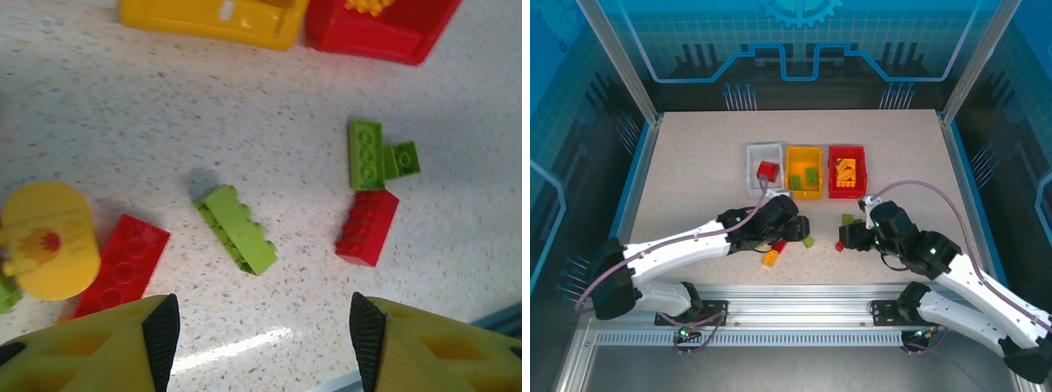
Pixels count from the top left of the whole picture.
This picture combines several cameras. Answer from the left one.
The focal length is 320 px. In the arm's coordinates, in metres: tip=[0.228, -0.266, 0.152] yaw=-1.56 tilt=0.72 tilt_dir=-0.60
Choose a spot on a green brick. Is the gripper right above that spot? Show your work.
Green brick: pixel (238, 229)
Where the gripper would land: (174, 263)
Error right in the image ~ 0.035 m
Error up in the image ~ 0.024 m
Image right, in the arm's axes = (cos(yaw), sin(yaw)) = (cos(-1.56), sin(-1.56)) = (0.011, -1.000)
Image up, in the arm's axes = (-sin(yaw), cos(yaw)) = (1.000, 0.011)
Move = error right * image right + error up * image up = 0.035 * (0.011, -1.000) + 0.024 * (1.000, 0.011) = (0.024, -0.035) m
Target = tip + move = (0.228, -0.266) + (0.024, -0.035) = (0.252, -0.301) m
Distance to move = sqrt(0.024**2 + (-0.035)**2) = 0.042 m
Lined up (within 0.02 m)? 0.042 >= 0.02, so no
